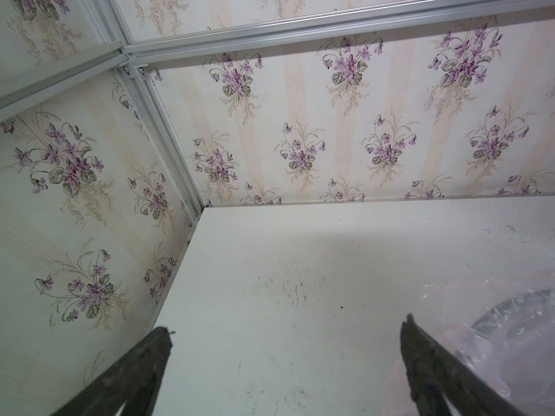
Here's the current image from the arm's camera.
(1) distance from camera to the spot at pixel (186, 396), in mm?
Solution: Roughly 380 mm.
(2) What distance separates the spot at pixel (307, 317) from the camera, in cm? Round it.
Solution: Its depth is about 43 cm.
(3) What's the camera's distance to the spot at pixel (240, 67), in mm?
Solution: Looks like 467 mm.
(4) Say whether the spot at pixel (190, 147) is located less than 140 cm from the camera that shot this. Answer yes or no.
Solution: Yes
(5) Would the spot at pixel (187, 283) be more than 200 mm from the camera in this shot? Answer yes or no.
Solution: Yes
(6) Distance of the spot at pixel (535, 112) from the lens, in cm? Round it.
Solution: 47 cm from the camera.
